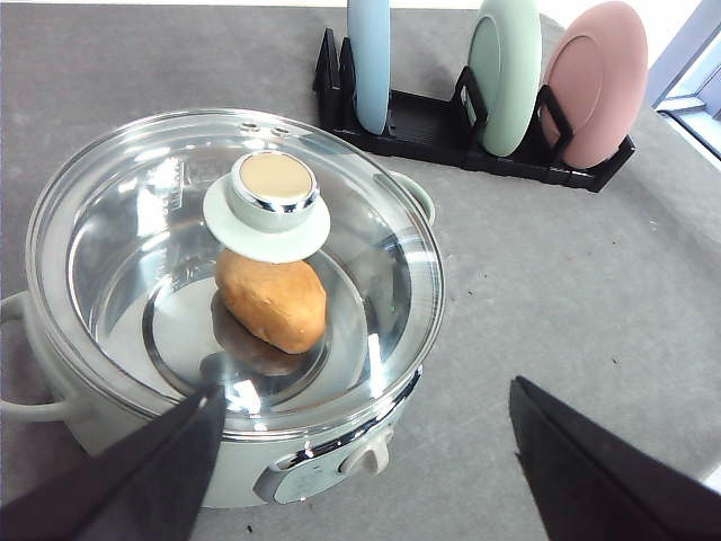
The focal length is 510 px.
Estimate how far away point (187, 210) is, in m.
0.387
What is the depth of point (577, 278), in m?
0.607
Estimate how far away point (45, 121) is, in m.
0.508
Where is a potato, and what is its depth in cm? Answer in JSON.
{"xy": [276, 299], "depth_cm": 33.9}
